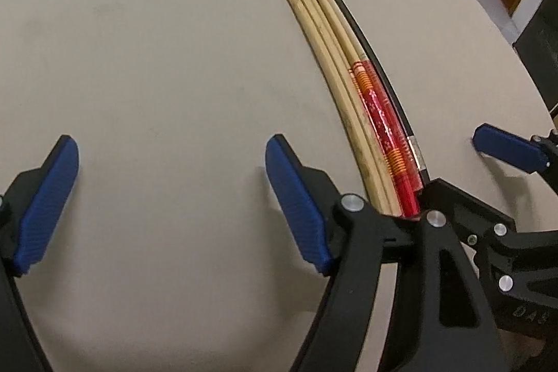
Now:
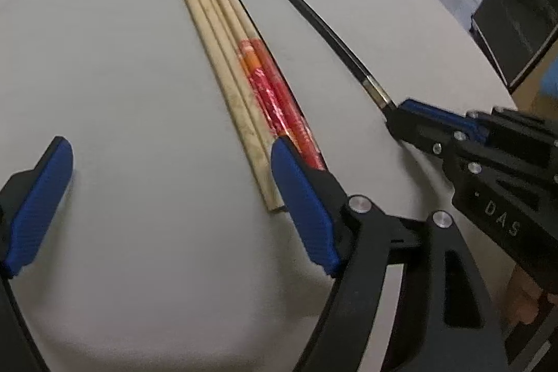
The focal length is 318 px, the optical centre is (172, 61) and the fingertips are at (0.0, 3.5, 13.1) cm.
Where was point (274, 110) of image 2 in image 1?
[385, 129]
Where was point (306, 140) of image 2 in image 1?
[410, 160]
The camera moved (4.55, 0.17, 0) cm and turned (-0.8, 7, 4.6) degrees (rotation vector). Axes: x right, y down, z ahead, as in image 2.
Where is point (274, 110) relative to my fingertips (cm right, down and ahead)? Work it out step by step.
Match in image 1: (385, 129)
Lens distortion: too large to triangulate
Depth by eye ~ 14.4 cm
Right of the camera ~ 4.8 cm
Down from the camera ~ 2.3 cm
From the fingertips = (right, down, depth) - fingertips = (4.8, 2.3, 14.4) - (0.0, 3.5, 13.1) = (4.8, -1.2, 1.3) cm
Would closing now pinch that exact spot? no
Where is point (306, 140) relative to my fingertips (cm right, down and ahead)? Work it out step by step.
Match in image 1: (410, 160)
Lens distortion: too large to triangulate
Depth by eye ~ 13.3 cm
Right of the camera ~ 6.1 cm
Down from the camera ~ 3.6 cm
From the fingertips = (right, down, depth) - fingertips = (6.1, 3.6, 13.3) - (0.0, 3.5, 13.1) = (6.1, 0.1, 0.2) cm
Would closing now pinch that exact spot? no
